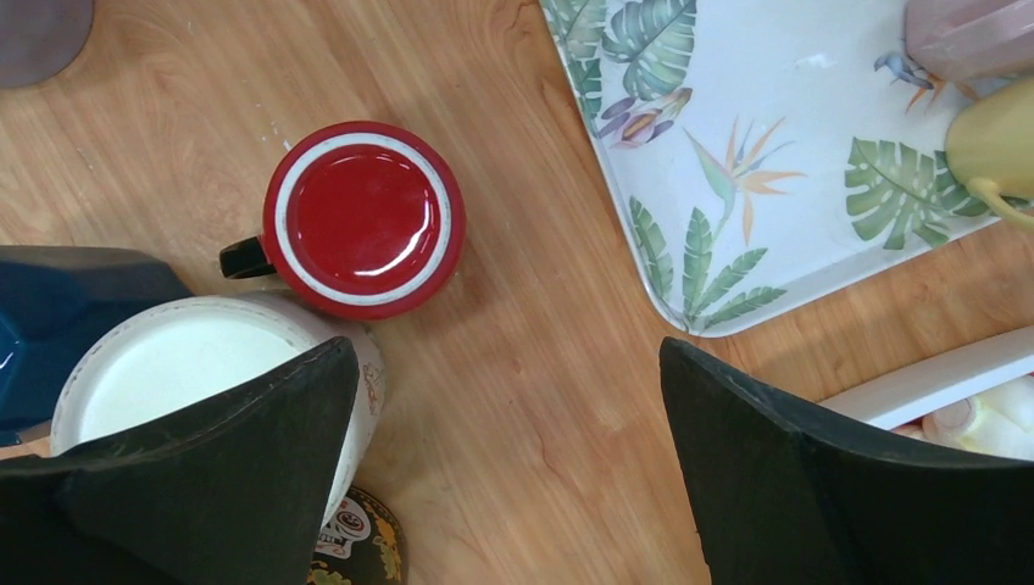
Q: To slide the red mug at (362, 217) horizontally in the image until it touches the white mug at (184, 366), which way does the red mug at (362, 217) move, right or left?
A: Left
Q: If a horizontal line swept down the image from its top edge, which would it touch first, the red mug at (362, 217) or the white mug at (184, 366)?
A: The red mug
Q: Suppose I flip the picture like a mirror. Where does the white mug at (184, 366) land relative to the red mug at (362, 217): right or left?
A: Right
Q: A scan reads the image's pixels row by row starting from the bottom. Which does it reach first, the white mug at (184, 366) or the red mug at (362, 217)?
A: The white mug
